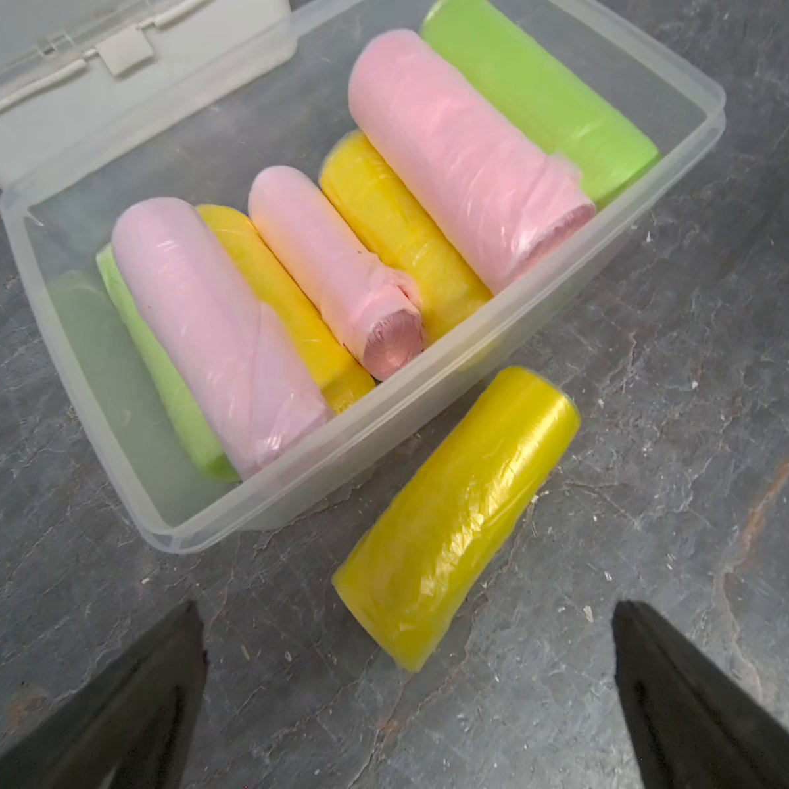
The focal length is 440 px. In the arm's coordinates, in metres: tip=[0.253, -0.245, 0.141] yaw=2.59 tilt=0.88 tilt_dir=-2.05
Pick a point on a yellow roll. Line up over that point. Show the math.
Yellow roll: at (415, 565)
Going straight down, the gripper lands at: (419, 611)
Gap right in the picture ≈ -0.001 m
Gap up in the picture ≈ 0.016 m
Picture right, in the arm's axes = (cos(yaw), sin(yaw)) = (cos(2.59), sin(2.59)) = (-0.852, 0.524)
Picture up, in the arm's axes = (-sin(yaw), cos(yaw)) = (-0.524, -0.852)
Move = gap right · picture right + gap up · picture up = -0.001 · (-0.852, 0.524) + 0.016 · (-0.524, -0.852) = (-0.008, -0.014) m
New position = tip + move = (0.253, -0.245) + (-0.008, -0.014) = (0.245, -0.259) m
Distance to move = √((-0.008)² + (-0.014)²) = 0.016 m
Lined up before the move (within 0.02 m)? 0.016 < 0.02, so yes
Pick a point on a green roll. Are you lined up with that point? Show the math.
Green roll: at (208, 458)
Going straight down, the gripper lands at: (419, 611)
Gap right in the picture ≈ -0.096 m
Gap up in the picture ≈ 0.059 m
Picture right, in the arm's axes = (cos(yaw), sin(yaw)) = (cos(2.59), sin(2.59)) = (-0.852, 0.524)
Picture up, in the arm's axes = (-sin(yaw), cos(yaw)) = (-0.524, -0.852)
Move = gap right · picture right + gap up · picture up = -0.096 · (-0.852, 0.524) + 0.059 · (-0.524, -0.852) = (0.051, -0.101) m
New position = tip + move = (0.253, -0.245) + (0.051, -0.101) = (0.304, -0.346) m
Distance to move = √(0.051² + (-0.101)²) = 0.113 m
Lined up (within 0.02 m)? 0.113 ≥ 0.02, so no
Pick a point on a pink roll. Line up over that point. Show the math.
Pink roll: at (502, 195)
Going straight down, the gripper lands at: (419, 611)
Gap right in the picture ≈ 0.040 m
Gap up in the picture ≈ 0.151 m
Picture right, in the arm's axes = (cos(yaw), sin(yaw)) = (cos(2.59), sin(2.59)) = (-0.852, 0.524)
Picture up, in the arm's axes = (-sin(yaw), cos(yaw)) = (-0.524, -0.852)
Move = gap right · picture right + gap up · picture up = 0.040 · (-0.852, 0.524) + 0.151 · (-0.524, -0.852) = (-0.113, -0.108) m
New position = tip + move = (0.253, -0.245) + (-0.113, -0.108) = (0.140, -0.353) m
Distance to move = √((-0.113)² + (-0.108)²) = 0.156 m
Lined up before the move (within 0.02 m)? 0.156 ≥ 0.02, so no
